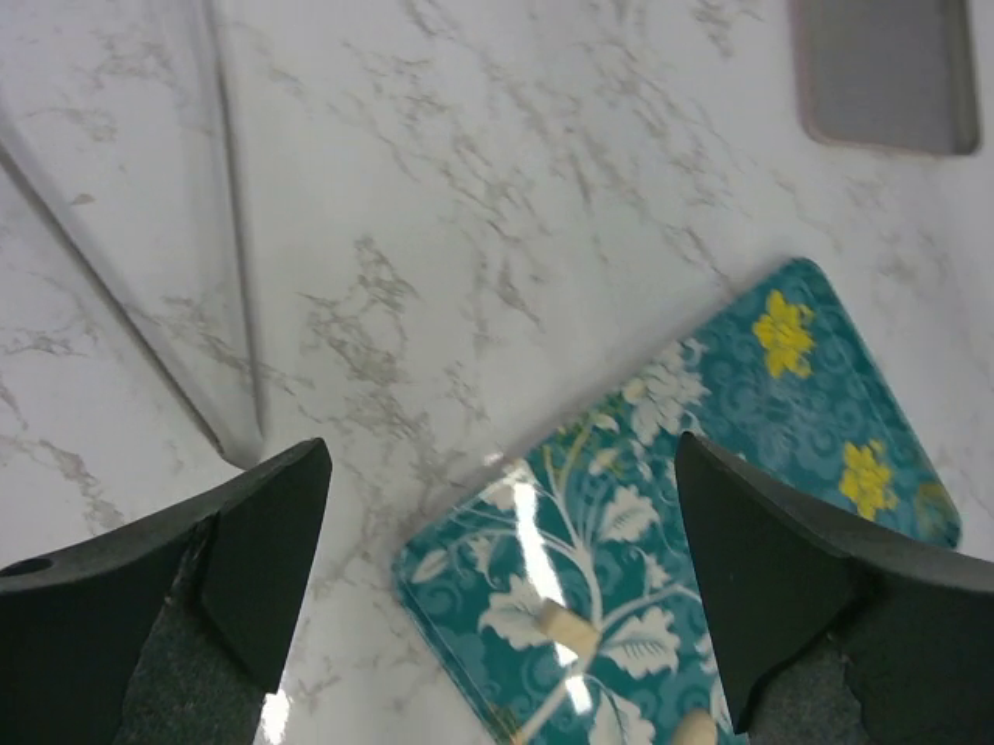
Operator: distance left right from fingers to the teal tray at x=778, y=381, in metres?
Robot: right 0.202 m
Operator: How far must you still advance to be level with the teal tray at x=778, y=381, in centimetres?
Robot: approx. 19.8 cm
